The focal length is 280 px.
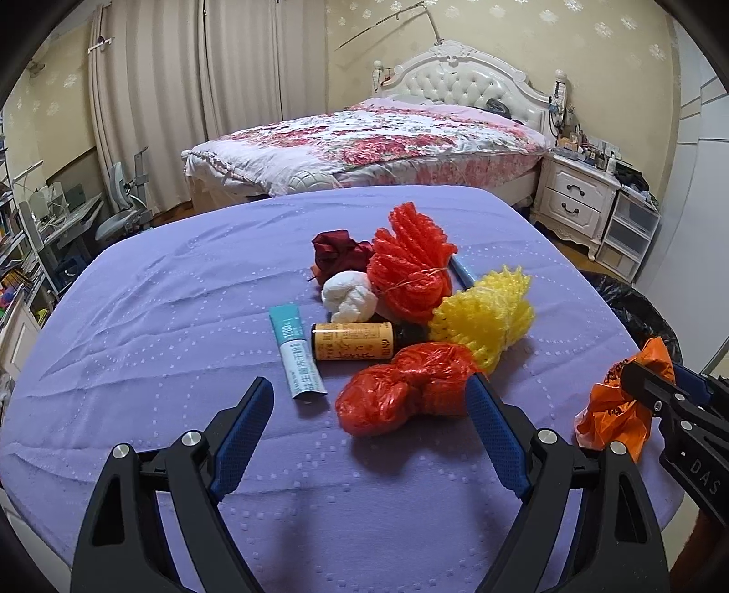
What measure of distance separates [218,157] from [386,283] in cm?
104.3

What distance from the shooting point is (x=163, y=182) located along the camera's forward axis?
189.8 centimetres

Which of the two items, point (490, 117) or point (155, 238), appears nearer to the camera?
point (155, 238)

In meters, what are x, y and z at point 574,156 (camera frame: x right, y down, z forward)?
(1.335, -0.969, 1.241)

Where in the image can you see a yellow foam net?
(482, 314)

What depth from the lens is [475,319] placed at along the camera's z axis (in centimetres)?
15.1

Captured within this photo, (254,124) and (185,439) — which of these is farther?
(254,124)

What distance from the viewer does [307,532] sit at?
4.09 inches

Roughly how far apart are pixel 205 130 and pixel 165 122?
434 millimetres

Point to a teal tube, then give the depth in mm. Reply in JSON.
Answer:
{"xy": [296, 355], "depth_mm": 173}

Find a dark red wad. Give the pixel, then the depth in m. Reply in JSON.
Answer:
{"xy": [339, 255], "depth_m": 0.210}

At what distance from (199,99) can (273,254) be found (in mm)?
2684

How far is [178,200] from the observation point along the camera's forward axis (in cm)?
212.6

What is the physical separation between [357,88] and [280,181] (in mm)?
2979

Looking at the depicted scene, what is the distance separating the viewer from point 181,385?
165mm

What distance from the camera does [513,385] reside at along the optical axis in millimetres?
161

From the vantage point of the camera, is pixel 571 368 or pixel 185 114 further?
pixel 185 114

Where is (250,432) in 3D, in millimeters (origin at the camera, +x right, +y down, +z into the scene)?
(-42, 45, 88)

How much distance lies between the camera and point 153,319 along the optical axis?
215 millimetres

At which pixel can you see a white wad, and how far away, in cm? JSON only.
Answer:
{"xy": [349, 296], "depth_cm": 18.5}

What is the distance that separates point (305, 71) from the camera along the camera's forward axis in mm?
2154

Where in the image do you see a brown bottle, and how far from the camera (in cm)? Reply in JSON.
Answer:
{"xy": [352, 341], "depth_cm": 17.0}

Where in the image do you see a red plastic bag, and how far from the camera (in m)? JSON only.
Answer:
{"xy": [401, 387], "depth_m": 0.125}
